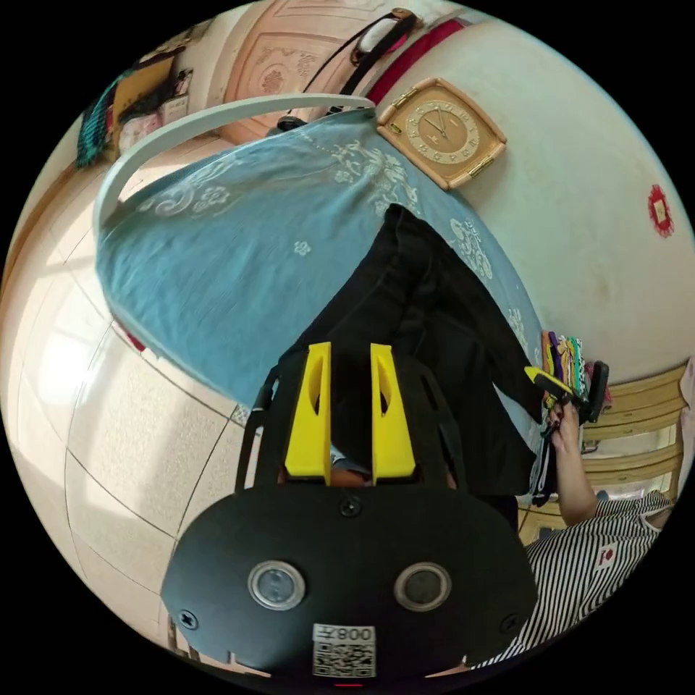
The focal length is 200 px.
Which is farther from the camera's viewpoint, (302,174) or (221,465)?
(221,465)

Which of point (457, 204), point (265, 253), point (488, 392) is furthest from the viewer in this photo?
point (457, 204)

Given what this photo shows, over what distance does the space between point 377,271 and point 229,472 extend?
3.808ft

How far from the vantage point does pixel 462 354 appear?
0.48 metres

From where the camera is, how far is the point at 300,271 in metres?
0.36

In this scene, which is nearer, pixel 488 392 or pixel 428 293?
pixel 428 293

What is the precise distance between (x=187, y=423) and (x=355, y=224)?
1141 millimetres

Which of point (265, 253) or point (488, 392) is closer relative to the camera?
point (265, 253)

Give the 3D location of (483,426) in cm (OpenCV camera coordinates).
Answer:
(47.1, 25.7, 59.6)

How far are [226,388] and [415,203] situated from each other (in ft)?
2.69

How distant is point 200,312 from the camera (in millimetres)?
263

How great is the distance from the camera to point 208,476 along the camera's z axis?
0.80 meters

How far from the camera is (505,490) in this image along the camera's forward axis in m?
0.64

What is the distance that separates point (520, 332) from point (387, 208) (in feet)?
3.36

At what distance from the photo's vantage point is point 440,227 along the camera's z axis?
665mm

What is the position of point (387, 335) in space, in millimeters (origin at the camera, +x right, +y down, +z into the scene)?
(72, -33, 380)

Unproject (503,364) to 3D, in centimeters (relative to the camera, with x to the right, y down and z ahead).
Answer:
(64.7, 4.7, 71.3)

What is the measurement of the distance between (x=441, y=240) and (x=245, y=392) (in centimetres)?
67.2

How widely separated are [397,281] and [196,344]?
39.7 centimetres

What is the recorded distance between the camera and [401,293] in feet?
1.36

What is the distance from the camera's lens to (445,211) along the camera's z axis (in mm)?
728

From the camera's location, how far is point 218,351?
27.4 centimetres

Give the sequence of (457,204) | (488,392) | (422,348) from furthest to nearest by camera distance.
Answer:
(457,204)
(488,392)
(422,348)
